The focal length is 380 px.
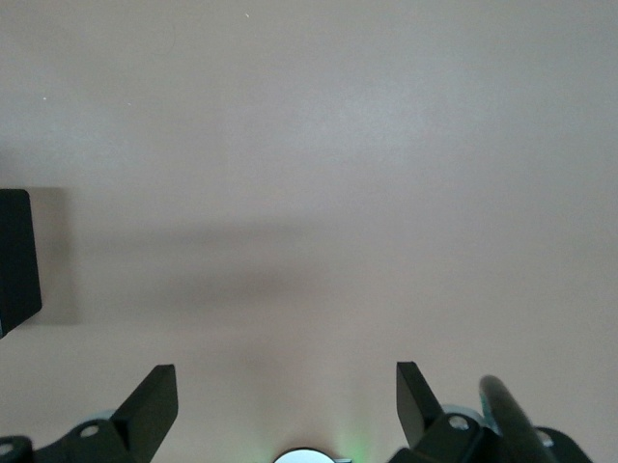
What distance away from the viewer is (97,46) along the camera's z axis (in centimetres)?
60.1

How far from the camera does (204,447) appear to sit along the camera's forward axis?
73.3cm

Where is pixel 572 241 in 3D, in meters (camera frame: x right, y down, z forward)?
(0.456, 0.015, 0.647)

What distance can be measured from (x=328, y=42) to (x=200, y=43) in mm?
207

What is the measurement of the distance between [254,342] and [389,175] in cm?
38.9

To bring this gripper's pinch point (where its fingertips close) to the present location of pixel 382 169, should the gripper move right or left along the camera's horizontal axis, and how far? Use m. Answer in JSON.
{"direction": "right", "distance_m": 0.131}

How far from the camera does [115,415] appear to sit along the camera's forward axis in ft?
0.372

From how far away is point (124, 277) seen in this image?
0.672 meters

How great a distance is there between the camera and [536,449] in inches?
3.63

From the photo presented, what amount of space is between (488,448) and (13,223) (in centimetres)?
73.3

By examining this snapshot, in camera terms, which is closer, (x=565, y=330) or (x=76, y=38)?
(x=76, y=38)

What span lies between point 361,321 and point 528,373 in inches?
13.05

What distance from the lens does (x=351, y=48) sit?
596 millimetres

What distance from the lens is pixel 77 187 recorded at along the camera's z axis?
2.110ft

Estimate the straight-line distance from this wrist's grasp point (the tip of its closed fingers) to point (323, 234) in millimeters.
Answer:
493

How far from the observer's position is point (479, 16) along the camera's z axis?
585 millimetres

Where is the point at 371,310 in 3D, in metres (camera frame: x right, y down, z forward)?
(0.108, 0.140, 0.676)

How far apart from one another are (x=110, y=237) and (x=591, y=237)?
84.5 cm

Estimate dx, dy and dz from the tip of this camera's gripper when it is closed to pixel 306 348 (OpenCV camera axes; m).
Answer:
(0.002, 0.155, 0.528)

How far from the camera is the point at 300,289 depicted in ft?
2.201

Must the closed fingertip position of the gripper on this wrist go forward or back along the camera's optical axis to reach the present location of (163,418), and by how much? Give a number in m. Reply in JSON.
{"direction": "back", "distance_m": 0.028}

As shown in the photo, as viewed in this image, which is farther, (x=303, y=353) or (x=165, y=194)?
(x=303, y=353)

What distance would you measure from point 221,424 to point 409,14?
0.804 metres

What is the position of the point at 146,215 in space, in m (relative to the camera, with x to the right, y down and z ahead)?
(-0.289, -0.030, 0.651)
